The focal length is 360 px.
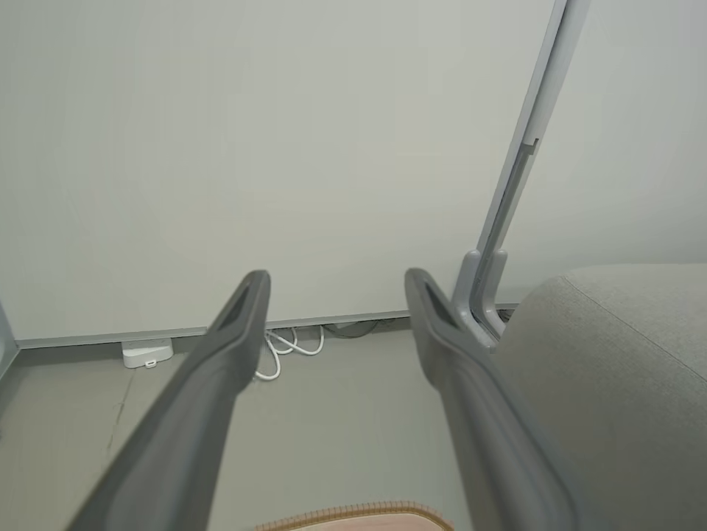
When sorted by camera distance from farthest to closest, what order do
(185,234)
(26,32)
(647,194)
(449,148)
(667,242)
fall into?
1. (667,242)
2. (647,194)
3. (449,148)
4. (185,234)
5. (26,32)

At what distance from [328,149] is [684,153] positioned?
0.926 meters

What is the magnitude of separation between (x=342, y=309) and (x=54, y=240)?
21.63 inches

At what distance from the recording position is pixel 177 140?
1.801 feet

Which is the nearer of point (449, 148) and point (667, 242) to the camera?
point (449, 148)

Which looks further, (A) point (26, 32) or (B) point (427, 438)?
(B) point (427, 438)

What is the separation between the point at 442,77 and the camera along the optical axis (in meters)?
0.623

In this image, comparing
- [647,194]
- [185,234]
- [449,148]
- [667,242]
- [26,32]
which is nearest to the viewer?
[26,32]

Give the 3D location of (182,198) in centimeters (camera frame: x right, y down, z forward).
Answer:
(-28.9, -11.3, 59.5)

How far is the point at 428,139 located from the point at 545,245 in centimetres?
46.1

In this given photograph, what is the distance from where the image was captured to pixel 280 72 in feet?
1.789

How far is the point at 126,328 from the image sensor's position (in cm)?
68.3

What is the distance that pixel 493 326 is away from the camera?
2.930 feet

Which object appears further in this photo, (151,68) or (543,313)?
(543,313)

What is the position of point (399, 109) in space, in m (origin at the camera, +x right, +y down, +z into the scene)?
(0.082, -0.277, 0.628)

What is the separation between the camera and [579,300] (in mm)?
533

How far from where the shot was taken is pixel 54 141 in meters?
0.499

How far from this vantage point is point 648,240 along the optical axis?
1.015m

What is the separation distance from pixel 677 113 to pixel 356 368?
3.118ft

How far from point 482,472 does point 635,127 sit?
1.028m

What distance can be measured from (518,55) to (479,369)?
29.79 inches

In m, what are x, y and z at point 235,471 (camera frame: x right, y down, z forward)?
(-0.187, 0.326, 0.566)

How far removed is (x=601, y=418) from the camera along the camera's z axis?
466mm
